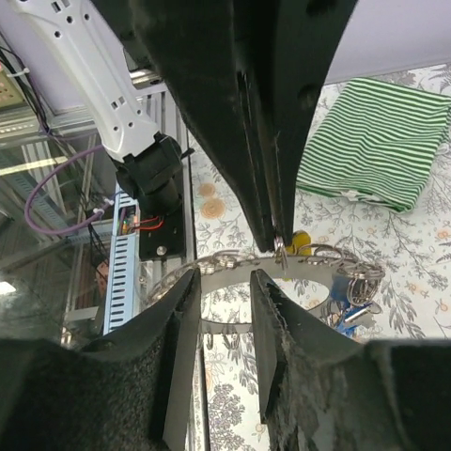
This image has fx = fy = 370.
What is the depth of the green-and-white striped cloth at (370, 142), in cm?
57.8
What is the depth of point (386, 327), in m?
0.45
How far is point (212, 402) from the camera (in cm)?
42.8
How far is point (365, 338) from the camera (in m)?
0.44
